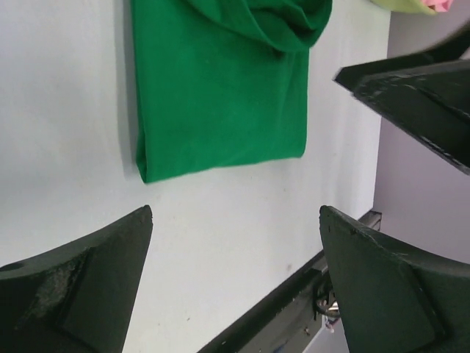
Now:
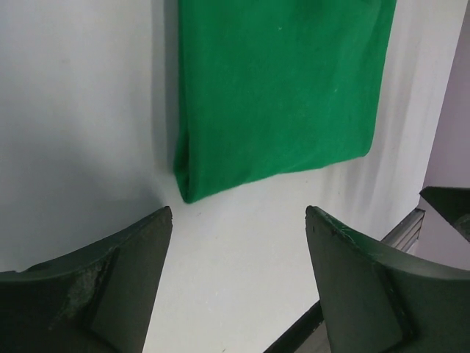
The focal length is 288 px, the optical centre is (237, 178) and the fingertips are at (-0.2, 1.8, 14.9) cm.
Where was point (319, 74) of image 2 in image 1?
[242, 92]
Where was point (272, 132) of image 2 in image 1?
[208, 134]
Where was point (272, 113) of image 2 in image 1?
[207, 120]
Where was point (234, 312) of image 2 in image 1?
[196, 284]
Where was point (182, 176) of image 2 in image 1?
[142, 165]
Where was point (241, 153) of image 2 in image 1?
[185, 148]
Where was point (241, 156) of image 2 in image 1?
[185, 150]
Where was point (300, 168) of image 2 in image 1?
[237, 162]
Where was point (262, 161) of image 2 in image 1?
[203, 155]
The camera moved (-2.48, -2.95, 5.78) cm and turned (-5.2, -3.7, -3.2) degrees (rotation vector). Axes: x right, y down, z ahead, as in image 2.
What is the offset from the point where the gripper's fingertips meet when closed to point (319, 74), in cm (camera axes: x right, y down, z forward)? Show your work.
In image 1: (242, 92)
Lens distortion: small
With the camera's turn undone = (242, 92) rotated by (5.2, 3.7, 3.2) degrees = (267, 63)
Disparity in x = 267 - 319 = -52 px
Pixels from centre = 267 - 237 = 30 px
Depth = (focal length · move right - pixels from centre · move ahead) / disparity = (288 · (-2.48) - 30 · 5.78) / (-52) = (-714.24 - 173.4) / (-52) = -887.64 / (-52) = 17.1 cm
Right of the camera = (x - centre x) · depth / focal length = (319 - 237) · 17.1 / 288 = 4.9 cm
Down from the camera = (y - centre y) · depth / focal length = (74 - 178) · 17.1 / 288 = -6.2 cm
Offset = (right, down, depth) - fingertips = (4.9, -6.2, 17.1) - (-0.2, 1.8, 14.9) = (5.1, -8.0, 2.2) cm
If I closed now, would that point be between the fingertips? no
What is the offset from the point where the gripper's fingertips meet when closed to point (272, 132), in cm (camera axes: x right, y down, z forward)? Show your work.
In image 1: (208, 134)
Lens distortion: small
With the camera's turn undone = (208, 134) rotated by (5.2, 3.7, 3.2) degrees = (230, 106)
Disparity in x = 230 - 272 = -42 px
Pixels from centre = 230 - 237 = -7 px
Depth = (focal length · move right - pixels from centre · move ahead) / disparity = (288 · (-2.48) - (-7) · 5.78) / (-42) = (-714.24 - (-40.46)) / (-42) = -673.78 / (-42) = 16.0 cm
Right of the camera = (x - centre x) · depth / focal length = (272 - 237) · 16.0 / 288 = 1.9 cm
Down from the camera = (y - centre y) · depth / focal length = (132 - 178) · 16.0 / 288 = -2.6 cm
Offset = (right, down, depth) - fingertips = (1.9, -2.6, 16.0) - (-0.2, 1.8, 14.9) = (2.1, -4.4, 1.1) cm
If I closed now, would that point be between the fingertips? no
